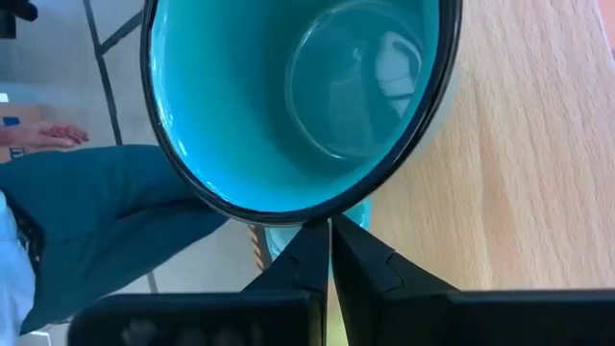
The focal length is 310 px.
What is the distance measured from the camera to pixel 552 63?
0.14 metres

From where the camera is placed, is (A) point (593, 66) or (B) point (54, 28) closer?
(A) point (593, 66)

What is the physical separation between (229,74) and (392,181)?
0.339 feet

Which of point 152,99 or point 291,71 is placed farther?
point 291,71

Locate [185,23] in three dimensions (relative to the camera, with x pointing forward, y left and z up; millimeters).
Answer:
(117, 46, 57)

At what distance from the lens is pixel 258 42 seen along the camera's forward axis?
141mm

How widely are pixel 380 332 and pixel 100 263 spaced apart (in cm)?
64.1

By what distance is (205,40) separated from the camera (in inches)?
4.91

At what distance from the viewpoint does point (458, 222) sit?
0.16 meters

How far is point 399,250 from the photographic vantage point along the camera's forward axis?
0.18 m

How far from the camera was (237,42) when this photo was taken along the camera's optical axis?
0.14m

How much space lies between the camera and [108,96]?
61.48 inches

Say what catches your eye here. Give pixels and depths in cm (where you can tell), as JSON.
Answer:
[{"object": "teal mug", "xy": [317, 106], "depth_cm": 15.4}, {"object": "handle", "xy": [358, 211]}]

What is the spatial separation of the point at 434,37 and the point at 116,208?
65.5 cm

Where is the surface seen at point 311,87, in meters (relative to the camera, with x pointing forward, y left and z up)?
(0.154, -0.002, 0.042)

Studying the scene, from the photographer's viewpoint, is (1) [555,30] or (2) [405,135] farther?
(1) [555,30]

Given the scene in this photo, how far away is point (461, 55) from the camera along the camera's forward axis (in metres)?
0.15

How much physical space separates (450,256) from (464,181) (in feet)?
0.14
